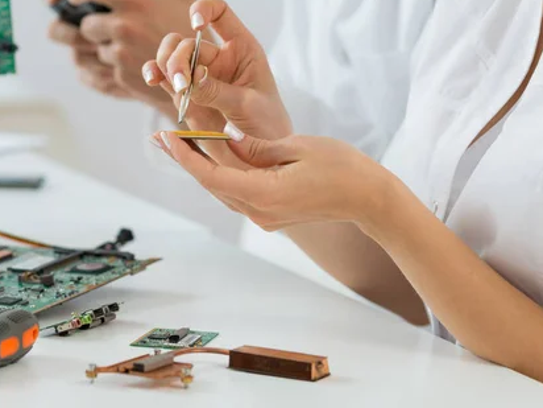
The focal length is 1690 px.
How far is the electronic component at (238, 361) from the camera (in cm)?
122.9
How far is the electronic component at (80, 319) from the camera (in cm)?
133.0
